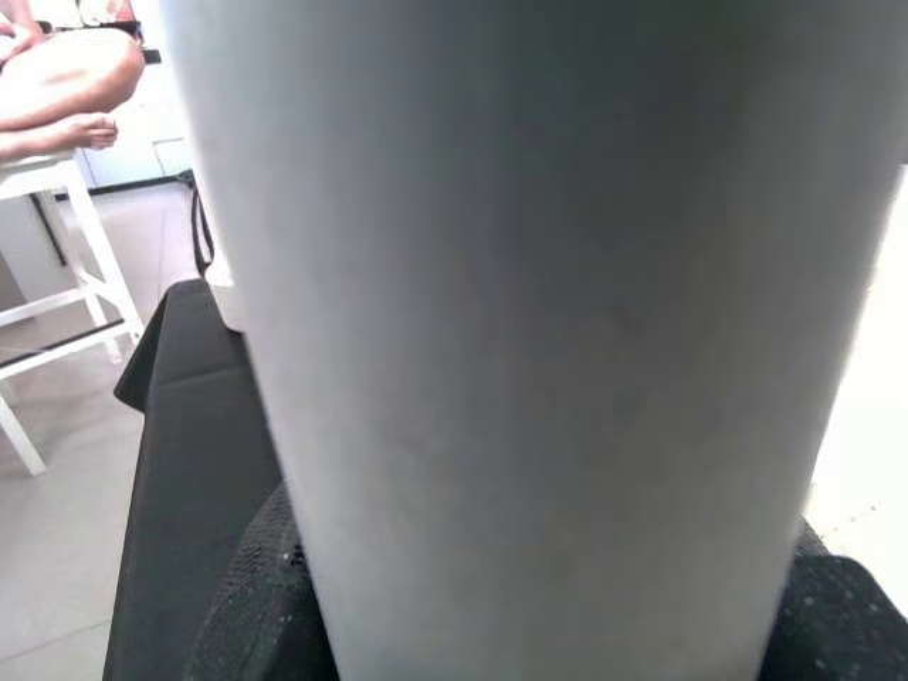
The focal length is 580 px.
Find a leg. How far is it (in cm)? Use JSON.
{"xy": [527, 327], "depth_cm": 4.5}
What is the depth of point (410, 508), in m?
0.06
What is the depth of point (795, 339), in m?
0.05
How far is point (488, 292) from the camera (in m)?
0.04
